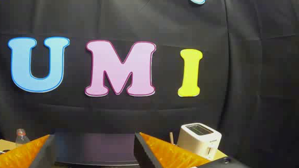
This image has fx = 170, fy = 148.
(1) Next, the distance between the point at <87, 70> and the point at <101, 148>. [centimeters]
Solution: About 46.2 centimeters, straight-line.
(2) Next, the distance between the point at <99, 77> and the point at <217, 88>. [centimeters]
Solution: About 75.5 centimeters, straight-line.
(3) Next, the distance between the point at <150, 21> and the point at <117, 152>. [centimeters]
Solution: About 75.7 centimeters, straight-line.
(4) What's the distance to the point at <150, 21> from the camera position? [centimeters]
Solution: The depth is 88.2 centimeters.
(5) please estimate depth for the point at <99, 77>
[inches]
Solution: Estimated at 31.2 inches.
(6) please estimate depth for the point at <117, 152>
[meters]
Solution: I'd estimate 0.456 meters.
